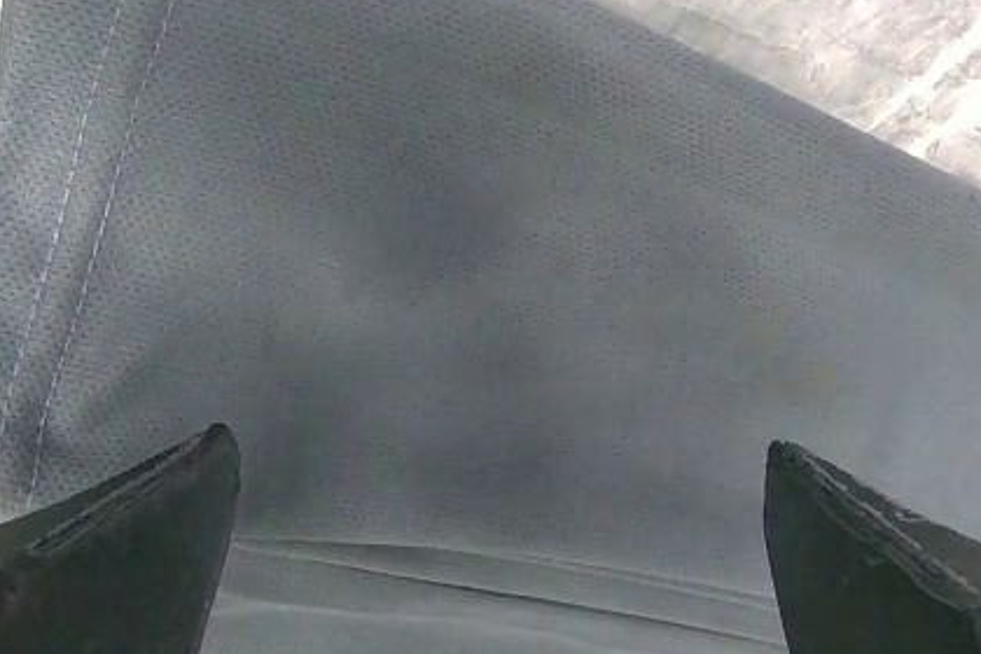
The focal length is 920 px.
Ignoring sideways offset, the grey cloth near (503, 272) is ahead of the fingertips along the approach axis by 4.1 centimetres.
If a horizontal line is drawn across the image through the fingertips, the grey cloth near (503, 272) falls above it.
